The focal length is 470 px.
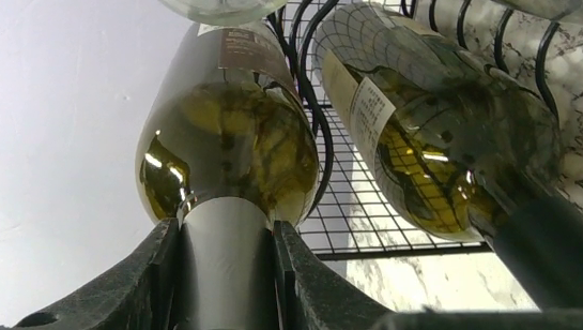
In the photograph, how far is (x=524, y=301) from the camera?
245 millimetres

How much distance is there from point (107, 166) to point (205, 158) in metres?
0.424

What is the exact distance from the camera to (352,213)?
530 mm

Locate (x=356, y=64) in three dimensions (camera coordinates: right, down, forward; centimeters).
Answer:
(3.5, -5.5, 26.0)

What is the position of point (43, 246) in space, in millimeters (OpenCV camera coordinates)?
(-307, 101, 543)

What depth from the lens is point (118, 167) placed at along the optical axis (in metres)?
0.535

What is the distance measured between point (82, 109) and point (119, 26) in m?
0.104

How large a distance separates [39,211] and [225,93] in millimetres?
471

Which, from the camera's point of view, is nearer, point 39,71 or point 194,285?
point 194,285

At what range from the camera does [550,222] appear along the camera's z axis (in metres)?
0.150

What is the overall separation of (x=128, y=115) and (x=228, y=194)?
1.370 ft

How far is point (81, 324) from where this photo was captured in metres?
0.066

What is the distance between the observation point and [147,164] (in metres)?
0.165

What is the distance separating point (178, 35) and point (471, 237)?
0.414 m

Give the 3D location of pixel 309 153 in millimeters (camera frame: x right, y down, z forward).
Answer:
(6, -4, 172)

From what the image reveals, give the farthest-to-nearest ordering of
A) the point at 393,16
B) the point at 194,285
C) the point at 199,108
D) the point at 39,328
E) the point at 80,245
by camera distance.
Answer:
the point at 80,245, the point at 393,16, the point at 199,108, the point at 194,285, the point at 39,328

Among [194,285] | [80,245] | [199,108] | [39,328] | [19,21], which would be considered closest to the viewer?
[39,328]

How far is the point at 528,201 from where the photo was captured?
0.159 metres

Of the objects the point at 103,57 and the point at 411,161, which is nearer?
the point at 411,161

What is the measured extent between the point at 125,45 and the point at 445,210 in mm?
429

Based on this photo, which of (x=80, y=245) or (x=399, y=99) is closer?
(x=399, y=99)

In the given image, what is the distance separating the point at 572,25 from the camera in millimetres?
214

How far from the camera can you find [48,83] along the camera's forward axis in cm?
50.4
